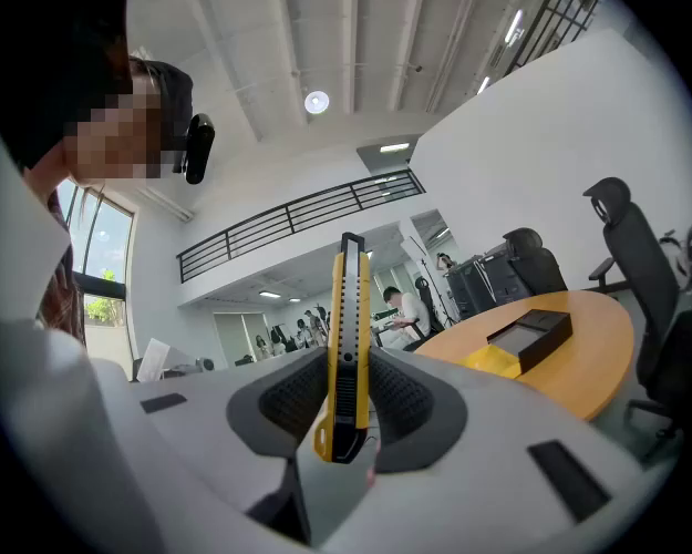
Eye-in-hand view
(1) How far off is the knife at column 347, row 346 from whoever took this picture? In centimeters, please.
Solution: Its depth is about 10.8 cm.
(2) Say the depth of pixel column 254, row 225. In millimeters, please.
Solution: The camera is 3390 mm from pixel column 254, row 225.
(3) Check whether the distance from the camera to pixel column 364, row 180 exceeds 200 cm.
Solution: Yes.
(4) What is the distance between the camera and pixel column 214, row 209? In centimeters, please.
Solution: About 343.6 cm.
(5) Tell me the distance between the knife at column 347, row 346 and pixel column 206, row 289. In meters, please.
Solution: Estimated: 4.340 m.
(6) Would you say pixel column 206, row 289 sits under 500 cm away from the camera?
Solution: Yes.
